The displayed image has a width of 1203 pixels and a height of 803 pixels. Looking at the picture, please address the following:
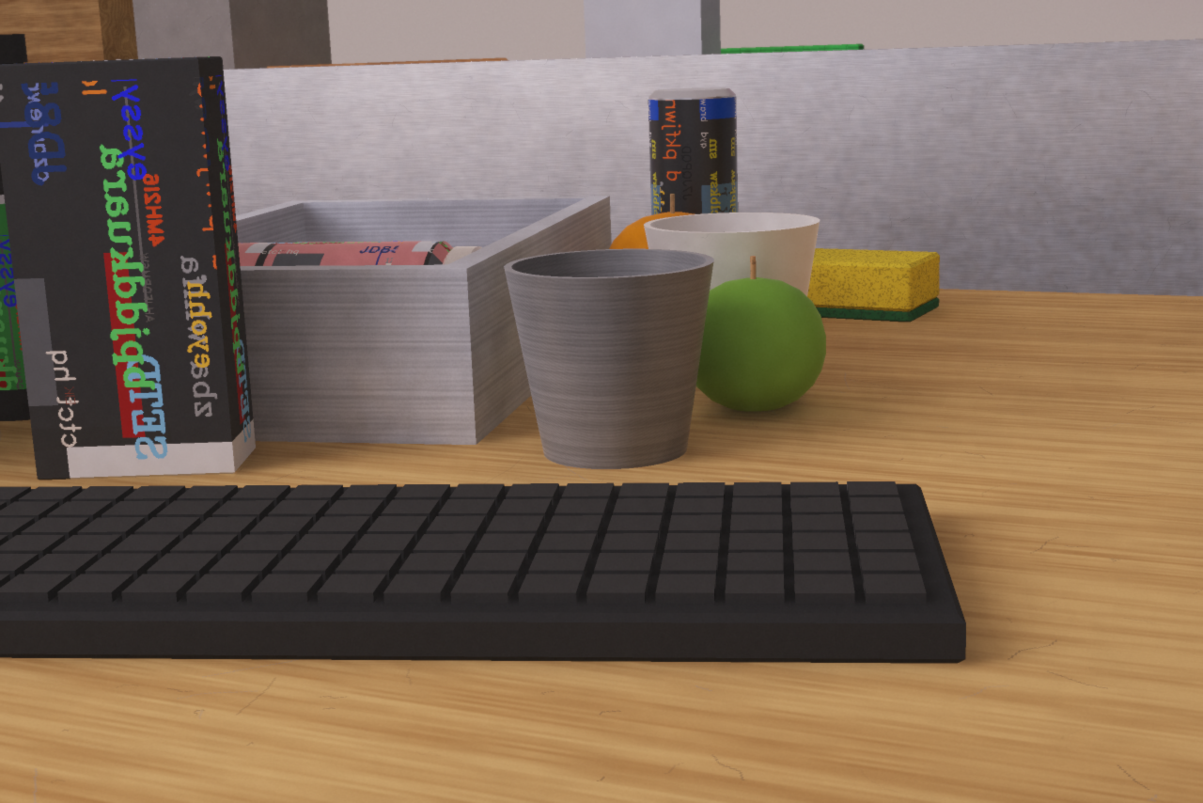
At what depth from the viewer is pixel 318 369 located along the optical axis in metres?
0.68

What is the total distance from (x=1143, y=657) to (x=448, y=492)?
0.776 ft

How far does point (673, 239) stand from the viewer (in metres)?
0.75

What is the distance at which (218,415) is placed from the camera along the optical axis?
0.64 metres

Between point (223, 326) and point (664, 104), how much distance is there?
1.294 feet

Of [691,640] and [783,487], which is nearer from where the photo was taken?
[691,640]

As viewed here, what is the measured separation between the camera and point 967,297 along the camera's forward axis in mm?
999

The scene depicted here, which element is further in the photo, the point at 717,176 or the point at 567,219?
the point at 717,176

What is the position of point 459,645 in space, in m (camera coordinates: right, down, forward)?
(-0.039, 0.067, 0.437)

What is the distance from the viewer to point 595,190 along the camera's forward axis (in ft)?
4.59

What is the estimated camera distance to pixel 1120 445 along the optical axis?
2.095 feet

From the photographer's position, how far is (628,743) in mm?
385

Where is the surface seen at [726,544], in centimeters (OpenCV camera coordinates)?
(3.8, 4.4, 48.7)

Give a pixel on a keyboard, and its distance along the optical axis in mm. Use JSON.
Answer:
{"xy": [478, 573], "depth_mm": 462}

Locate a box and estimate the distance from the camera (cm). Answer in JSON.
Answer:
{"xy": [126, 266], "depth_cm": 62.5}

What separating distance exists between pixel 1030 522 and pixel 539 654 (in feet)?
0.65

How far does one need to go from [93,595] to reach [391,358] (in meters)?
0.24

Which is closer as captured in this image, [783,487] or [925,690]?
[925,690]

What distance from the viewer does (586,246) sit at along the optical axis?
0.89m
